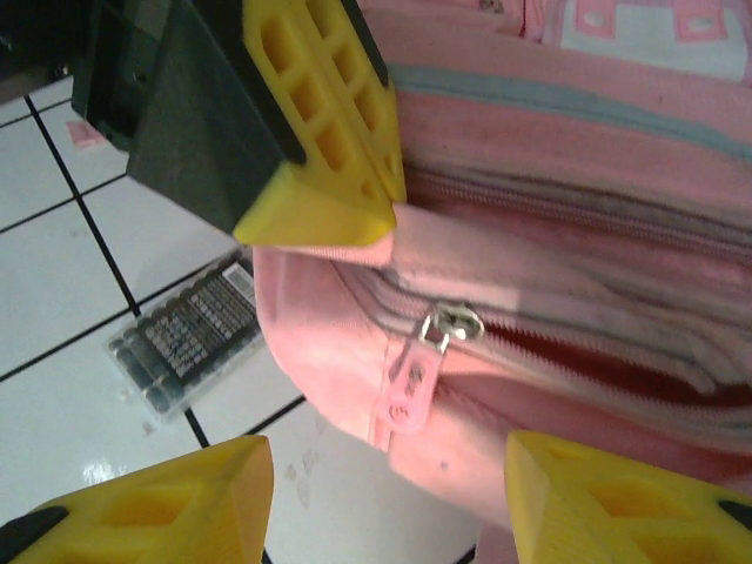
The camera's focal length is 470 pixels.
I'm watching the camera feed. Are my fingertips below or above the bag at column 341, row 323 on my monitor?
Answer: The fingertips appear below the bag at column 341, row 323 in the image.
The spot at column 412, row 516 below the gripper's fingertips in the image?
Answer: Yes.
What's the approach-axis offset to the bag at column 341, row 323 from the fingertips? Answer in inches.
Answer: Still 2.3 in.
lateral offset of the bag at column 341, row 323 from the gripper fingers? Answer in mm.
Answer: Should be 13 mm left.
